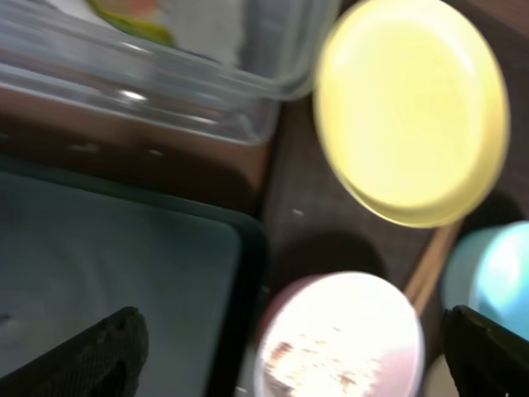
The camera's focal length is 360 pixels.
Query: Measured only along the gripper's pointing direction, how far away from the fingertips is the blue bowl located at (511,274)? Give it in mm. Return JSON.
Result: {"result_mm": 203}
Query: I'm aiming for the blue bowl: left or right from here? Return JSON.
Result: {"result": "right"}
